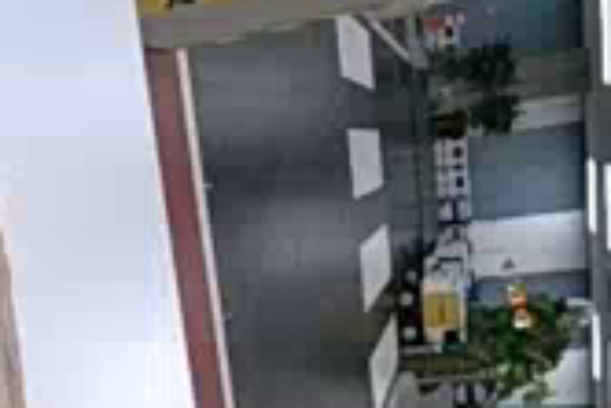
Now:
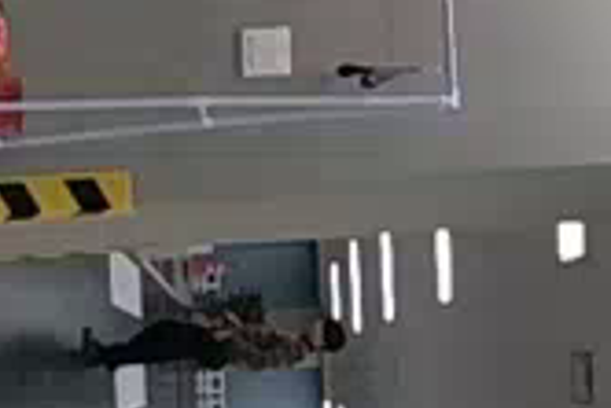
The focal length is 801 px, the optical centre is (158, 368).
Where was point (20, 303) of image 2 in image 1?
[248, 87]
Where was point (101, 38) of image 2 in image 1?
out of view
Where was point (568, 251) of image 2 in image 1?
out of view
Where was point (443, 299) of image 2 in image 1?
out of view
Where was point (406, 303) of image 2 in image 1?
out of view
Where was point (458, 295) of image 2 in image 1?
out of view
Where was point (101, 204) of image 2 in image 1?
out of view
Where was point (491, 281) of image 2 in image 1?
out of view
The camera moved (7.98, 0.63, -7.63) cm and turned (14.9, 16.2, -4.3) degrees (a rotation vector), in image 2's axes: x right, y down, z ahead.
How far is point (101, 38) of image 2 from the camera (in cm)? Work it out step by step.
Same point in image 1: out of view, so can't triangulate
Depth by eye: about 207.1 cm
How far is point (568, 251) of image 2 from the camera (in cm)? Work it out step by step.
Same point in image 1: out of view, so can't triangulate
Depth by eye: about 386.9 cm
